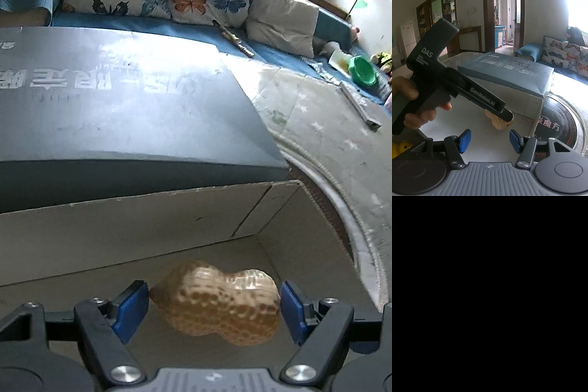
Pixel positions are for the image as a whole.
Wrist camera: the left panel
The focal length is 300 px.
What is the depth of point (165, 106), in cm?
19.5
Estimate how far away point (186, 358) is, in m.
0.168
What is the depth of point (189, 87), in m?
0.221
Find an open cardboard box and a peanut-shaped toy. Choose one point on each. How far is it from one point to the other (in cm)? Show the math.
Open cardboard box: at (47, 245), depth: about 13.9 cm
Peanut-shaped toy: at (222, 305), depth: about 13.8 cm
Offset in the image plane: about 9.5 cm
Depth offset = 13.9 - 13.8 = 0.1 cm
Distance = sqrt(offset in the image plane^2 + depth offset^2) = sqrt(9.5^2 + 0.1^2) = 9.5 cm
